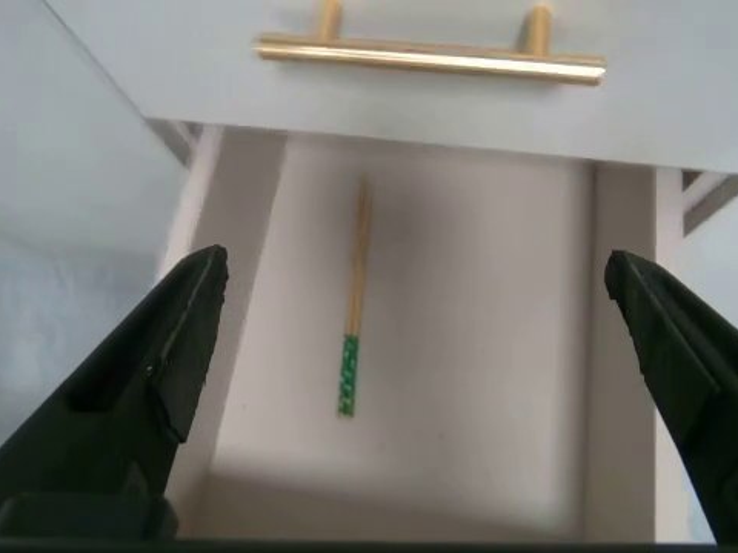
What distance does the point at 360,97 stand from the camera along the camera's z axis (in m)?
0.29

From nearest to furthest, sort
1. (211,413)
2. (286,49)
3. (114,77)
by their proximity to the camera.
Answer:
(286,49), (114,77), (211,413)

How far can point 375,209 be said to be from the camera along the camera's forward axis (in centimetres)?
50.5

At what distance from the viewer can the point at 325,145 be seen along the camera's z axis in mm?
527

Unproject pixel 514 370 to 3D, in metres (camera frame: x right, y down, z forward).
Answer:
(0.131, 0.086, 0.453)

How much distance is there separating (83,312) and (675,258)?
0.91 meters

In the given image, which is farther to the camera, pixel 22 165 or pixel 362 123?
pixel 22 165

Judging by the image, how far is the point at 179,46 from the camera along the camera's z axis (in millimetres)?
268

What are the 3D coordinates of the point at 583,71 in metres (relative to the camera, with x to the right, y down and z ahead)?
(0.089, -0.085, 0.206)

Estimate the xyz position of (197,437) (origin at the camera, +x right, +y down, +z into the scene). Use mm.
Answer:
(-139, 130, 409)

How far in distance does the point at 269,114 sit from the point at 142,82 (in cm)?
7.6

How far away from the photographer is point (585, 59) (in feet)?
0.68

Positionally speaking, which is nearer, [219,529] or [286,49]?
[286,49]

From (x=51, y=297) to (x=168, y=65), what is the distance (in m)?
0.80

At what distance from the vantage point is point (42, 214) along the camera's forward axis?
58.9 cm

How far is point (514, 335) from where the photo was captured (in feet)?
1.51

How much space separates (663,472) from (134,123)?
416 mm

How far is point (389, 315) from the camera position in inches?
18.72

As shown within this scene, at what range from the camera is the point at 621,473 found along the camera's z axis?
1.140ft

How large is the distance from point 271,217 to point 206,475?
242 millimetres

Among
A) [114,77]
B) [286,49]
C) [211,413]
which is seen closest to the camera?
[286,49]

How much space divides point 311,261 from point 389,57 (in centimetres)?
29.3

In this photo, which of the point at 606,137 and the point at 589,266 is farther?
the point at 589,266
